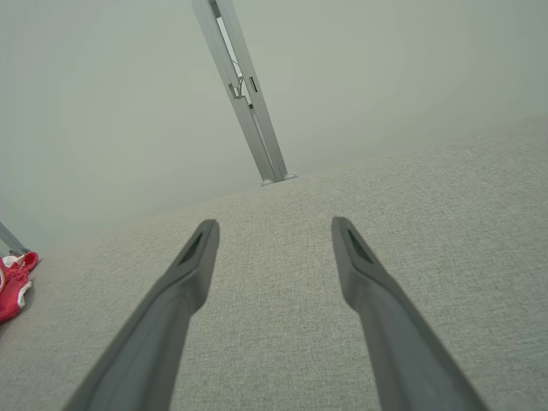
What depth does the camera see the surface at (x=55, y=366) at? ~27.1 centimetres
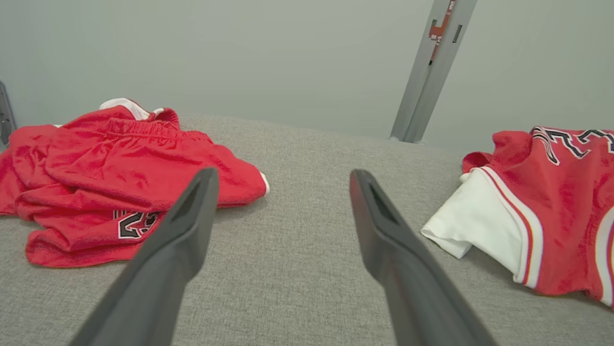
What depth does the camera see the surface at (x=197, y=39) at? ~67.7 centimetres
